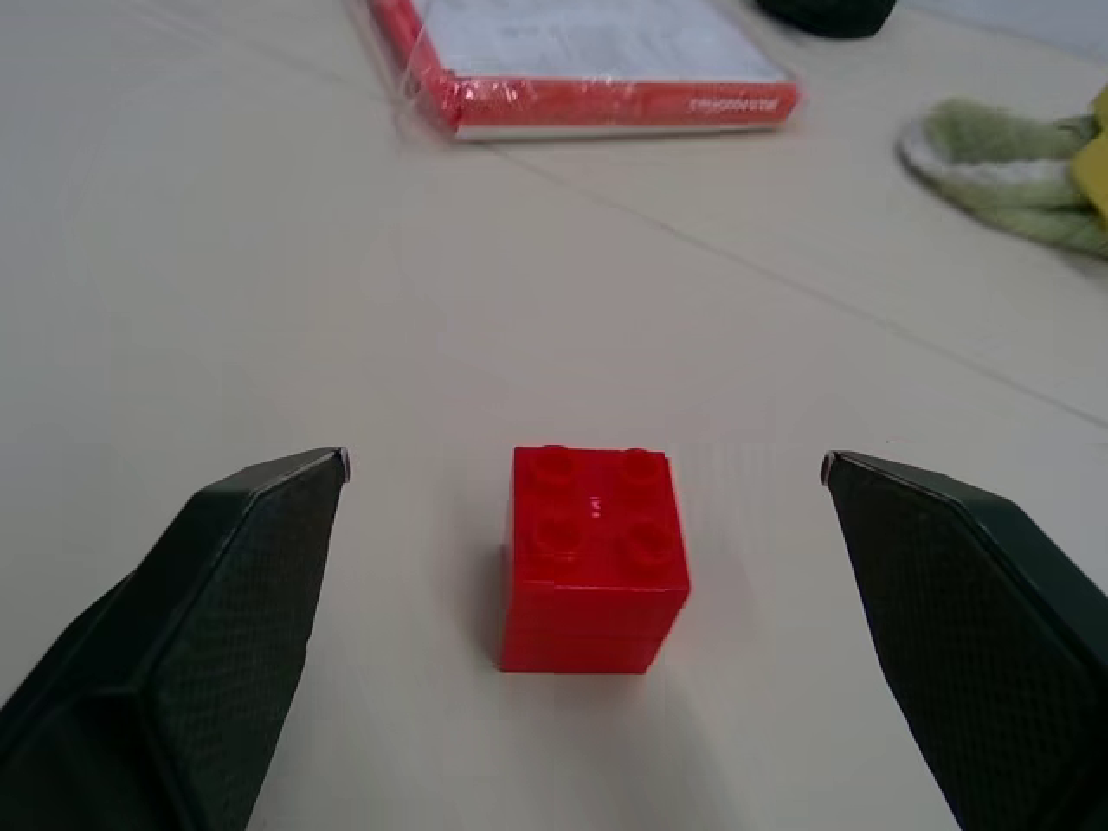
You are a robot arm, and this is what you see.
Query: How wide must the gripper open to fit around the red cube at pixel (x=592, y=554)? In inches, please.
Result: 1.3in.
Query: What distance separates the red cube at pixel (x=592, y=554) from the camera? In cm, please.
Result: 12.5cm.
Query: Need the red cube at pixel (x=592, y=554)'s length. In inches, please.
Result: 1.8in.
